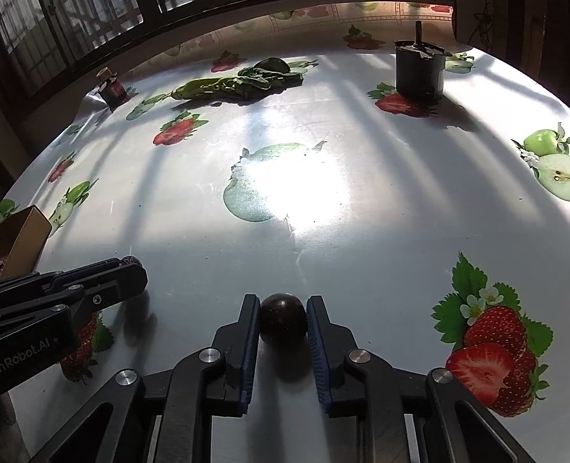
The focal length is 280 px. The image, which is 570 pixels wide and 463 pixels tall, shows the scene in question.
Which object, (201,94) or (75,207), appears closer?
(75,207)

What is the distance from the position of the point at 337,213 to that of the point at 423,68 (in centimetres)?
19.5

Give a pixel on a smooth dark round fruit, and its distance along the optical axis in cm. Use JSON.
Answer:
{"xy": [282, 317], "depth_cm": 11.1}

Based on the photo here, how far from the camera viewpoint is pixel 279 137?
24.0 centimetres

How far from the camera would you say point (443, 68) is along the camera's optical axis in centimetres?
21.9

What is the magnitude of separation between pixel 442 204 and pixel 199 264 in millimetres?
162

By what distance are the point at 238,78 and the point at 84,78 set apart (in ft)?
4.510

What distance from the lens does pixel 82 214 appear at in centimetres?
23.6

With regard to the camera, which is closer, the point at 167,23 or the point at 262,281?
the point at 262,281

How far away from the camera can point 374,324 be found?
123 mm

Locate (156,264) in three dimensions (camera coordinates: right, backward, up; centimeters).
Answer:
(-8.7, -17.2, -2.3)

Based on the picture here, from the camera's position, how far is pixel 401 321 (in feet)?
0.396

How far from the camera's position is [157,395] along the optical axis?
0.060 meters

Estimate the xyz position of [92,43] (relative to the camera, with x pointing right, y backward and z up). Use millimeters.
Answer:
(-1072, -984, 1059)

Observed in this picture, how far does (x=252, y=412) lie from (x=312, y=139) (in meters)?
0.207

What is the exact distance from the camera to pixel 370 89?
280 millimetres

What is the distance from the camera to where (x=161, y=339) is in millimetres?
137

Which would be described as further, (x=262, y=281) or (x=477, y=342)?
(x=262, y=281)
